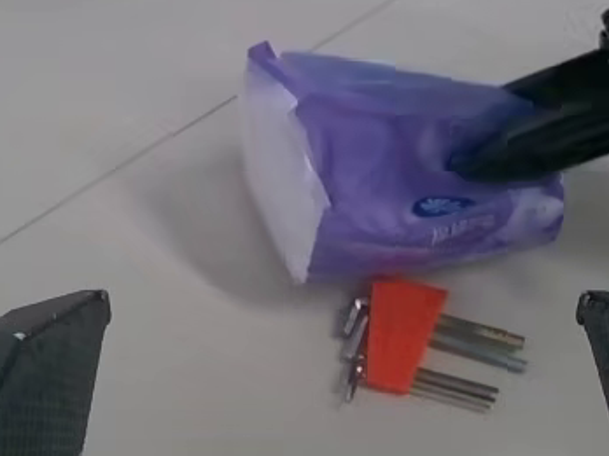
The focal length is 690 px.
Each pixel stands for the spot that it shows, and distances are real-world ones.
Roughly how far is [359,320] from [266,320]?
3.6 cm

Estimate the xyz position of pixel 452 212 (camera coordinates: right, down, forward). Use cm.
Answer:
(5.6, -0.6, 26.2)

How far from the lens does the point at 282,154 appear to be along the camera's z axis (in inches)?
10.40

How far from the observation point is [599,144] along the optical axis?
0.26 metres

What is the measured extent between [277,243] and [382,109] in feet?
0.23

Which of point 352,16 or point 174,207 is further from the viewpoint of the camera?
point 352,16

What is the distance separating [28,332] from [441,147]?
20.9 cm

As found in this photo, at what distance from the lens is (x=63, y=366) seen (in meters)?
0.08

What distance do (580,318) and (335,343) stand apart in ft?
0.52

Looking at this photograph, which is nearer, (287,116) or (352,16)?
(287,116)

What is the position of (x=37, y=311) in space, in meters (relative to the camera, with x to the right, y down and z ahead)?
(-0.033, 0.011, 0.085)

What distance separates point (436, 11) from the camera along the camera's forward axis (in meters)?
0.46

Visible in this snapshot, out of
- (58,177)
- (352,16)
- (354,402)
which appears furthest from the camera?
(352,16)

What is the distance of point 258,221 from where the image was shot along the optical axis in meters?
0.30

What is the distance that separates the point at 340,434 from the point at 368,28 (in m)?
0.28

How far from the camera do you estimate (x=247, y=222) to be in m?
0.30

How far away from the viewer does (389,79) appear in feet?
0.89

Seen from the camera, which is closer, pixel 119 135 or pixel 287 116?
pixel 287 116

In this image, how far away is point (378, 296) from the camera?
26.5 cm

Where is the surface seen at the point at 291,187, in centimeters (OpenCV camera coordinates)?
(-0.5, -1.5, 25.9)

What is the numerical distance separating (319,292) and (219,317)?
0.04 m

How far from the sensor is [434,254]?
10.46 inches

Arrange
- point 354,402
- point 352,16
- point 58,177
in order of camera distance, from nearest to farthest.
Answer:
1. point 354,402
2. point 58,177
3. point 352,16
